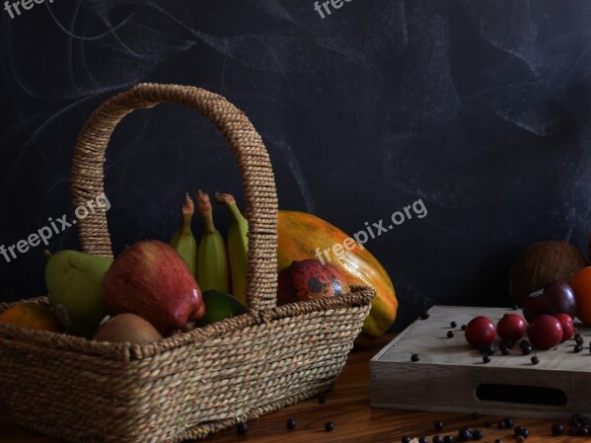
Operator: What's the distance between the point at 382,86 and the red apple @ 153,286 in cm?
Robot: 47 centimeters
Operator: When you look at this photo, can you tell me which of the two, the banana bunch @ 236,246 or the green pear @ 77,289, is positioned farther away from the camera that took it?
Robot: the banana bunch
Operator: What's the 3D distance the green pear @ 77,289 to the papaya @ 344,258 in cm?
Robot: 34 centimeters
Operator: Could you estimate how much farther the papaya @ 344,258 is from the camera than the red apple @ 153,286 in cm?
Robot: 28 centimeters
